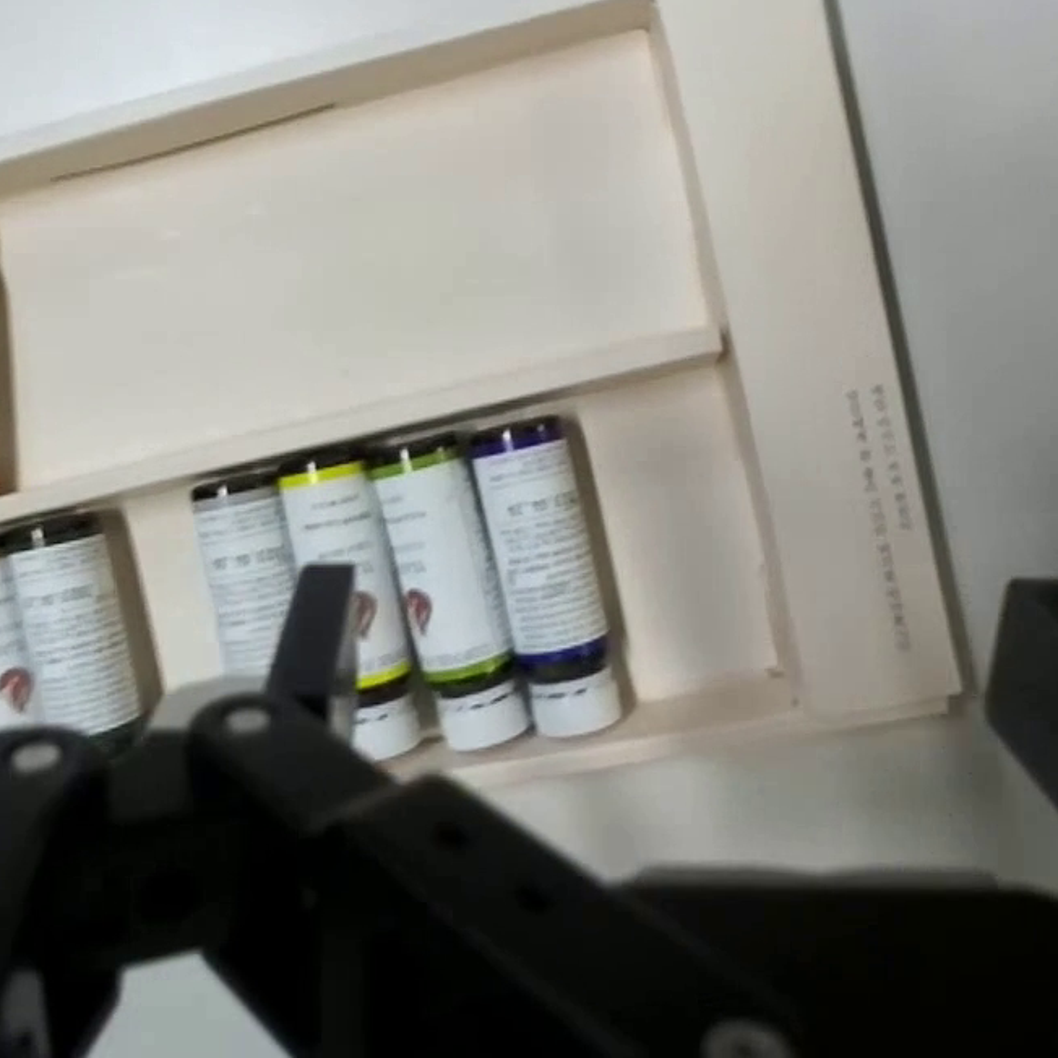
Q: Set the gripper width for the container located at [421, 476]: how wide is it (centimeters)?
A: 2.5cm
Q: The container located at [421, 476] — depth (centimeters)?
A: 29.9cm
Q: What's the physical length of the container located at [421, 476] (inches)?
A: 3.2in
